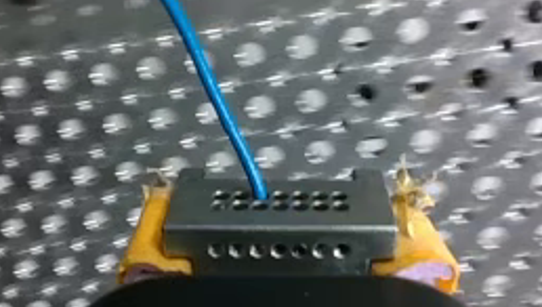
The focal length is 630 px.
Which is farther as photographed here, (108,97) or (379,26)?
(108,97)

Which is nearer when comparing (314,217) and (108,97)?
(314,217)

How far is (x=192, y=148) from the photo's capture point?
253mm

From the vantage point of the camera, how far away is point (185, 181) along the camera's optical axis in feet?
0.436

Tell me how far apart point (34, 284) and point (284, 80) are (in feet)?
0.492

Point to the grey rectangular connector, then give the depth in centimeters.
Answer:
(276,230), 11.7 centimeters

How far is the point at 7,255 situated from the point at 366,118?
17.3 centimetres

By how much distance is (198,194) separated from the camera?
0.128 m

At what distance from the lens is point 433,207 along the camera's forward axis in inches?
9.44

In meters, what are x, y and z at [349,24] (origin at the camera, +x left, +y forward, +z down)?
(-0.028, 0.228, -0.047)

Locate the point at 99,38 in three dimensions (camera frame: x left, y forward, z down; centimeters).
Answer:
(6.7, 24.8, -4.5)

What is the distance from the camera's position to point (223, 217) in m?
0.120

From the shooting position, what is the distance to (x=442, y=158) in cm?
23.4

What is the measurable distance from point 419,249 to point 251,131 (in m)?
0.135

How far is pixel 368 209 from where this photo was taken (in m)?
0.122

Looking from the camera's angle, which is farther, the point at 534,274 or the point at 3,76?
the point at 3,76

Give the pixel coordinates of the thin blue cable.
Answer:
(192, 49)

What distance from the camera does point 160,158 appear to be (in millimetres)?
257

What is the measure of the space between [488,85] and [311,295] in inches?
6.44
